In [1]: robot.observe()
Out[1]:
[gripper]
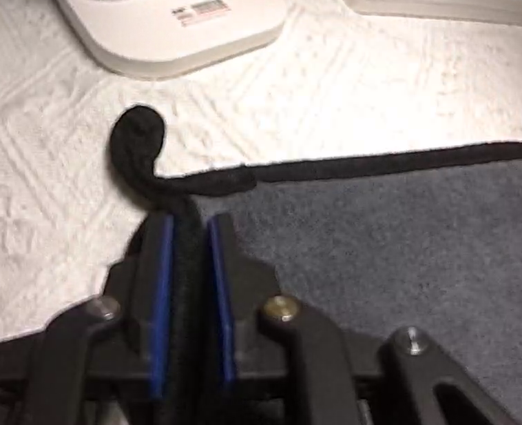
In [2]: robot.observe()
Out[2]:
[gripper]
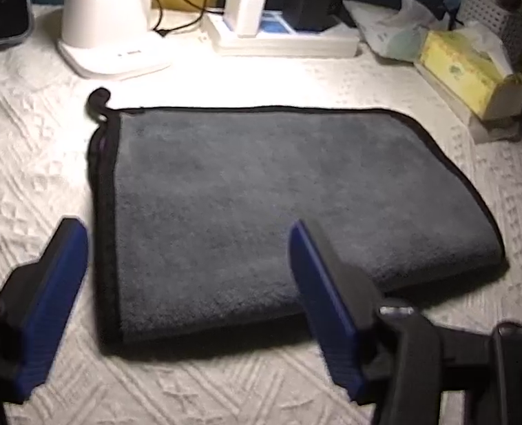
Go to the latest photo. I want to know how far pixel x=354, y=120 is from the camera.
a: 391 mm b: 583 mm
a
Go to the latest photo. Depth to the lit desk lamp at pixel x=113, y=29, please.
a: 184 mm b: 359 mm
b
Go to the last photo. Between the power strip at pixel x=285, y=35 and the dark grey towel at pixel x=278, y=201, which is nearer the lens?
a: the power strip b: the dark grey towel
b
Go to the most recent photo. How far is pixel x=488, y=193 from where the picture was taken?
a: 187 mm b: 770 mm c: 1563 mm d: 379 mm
d
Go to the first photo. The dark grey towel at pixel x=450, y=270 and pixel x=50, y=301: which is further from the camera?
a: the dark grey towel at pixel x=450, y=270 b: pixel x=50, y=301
a
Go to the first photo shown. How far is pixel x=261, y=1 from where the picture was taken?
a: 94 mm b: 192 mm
b
